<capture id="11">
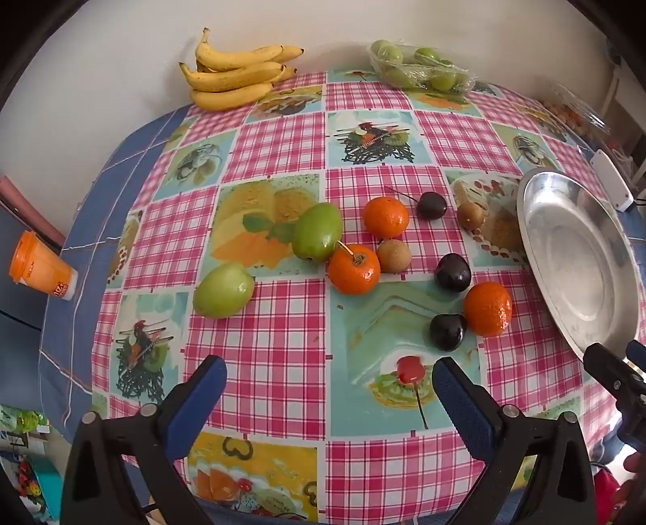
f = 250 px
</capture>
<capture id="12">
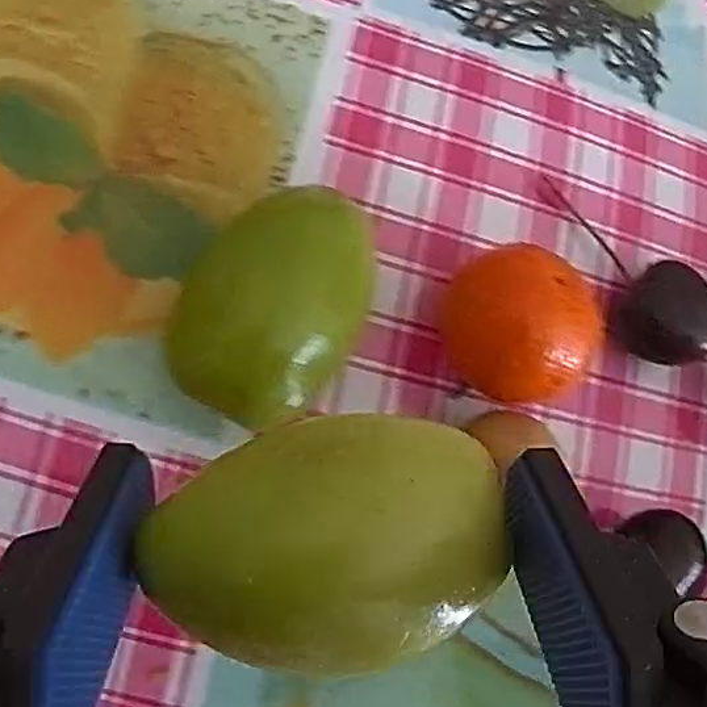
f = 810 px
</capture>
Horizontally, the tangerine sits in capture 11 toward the right.
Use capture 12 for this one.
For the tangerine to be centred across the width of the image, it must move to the left.
